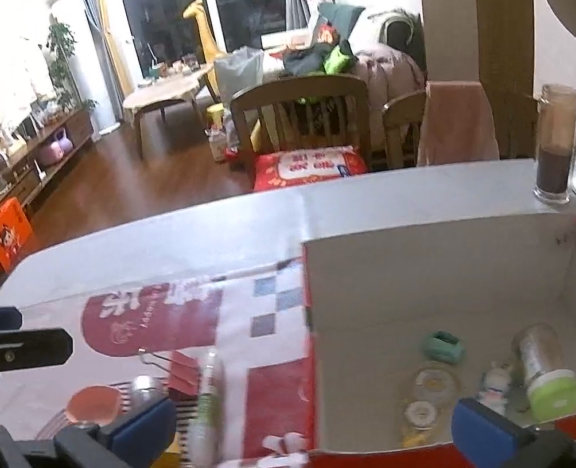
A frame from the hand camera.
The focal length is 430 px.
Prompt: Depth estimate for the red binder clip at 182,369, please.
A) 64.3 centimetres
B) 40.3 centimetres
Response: B

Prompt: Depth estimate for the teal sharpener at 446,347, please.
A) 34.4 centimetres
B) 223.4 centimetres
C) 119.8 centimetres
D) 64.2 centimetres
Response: A

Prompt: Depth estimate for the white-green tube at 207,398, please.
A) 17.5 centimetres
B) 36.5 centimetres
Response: B

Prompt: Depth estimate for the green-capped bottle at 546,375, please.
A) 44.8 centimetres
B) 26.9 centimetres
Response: B

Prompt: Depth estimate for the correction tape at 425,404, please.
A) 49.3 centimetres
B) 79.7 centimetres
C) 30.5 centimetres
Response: C

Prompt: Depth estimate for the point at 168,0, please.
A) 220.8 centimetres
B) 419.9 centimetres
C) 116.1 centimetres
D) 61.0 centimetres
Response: B

